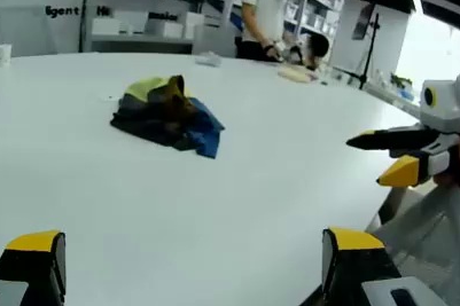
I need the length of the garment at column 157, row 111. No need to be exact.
It's 23 centimeters long.
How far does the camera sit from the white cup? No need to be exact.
Roughly 68 centimeters.
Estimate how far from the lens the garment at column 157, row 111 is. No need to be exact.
It's 46 centimeters away.
